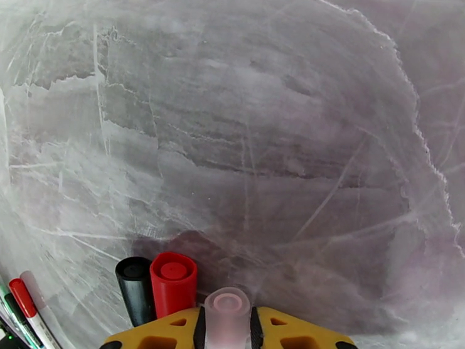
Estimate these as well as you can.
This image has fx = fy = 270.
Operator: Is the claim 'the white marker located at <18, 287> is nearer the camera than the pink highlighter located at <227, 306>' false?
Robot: yes
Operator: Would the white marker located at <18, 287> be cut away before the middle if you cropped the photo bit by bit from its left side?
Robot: yes
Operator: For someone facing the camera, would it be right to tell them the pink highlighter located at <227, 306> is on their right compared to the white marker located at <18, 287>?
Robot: no
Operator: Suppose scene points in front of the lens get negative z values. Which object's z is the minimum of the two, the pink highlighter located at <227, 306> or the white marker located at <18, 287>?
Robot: the white marker
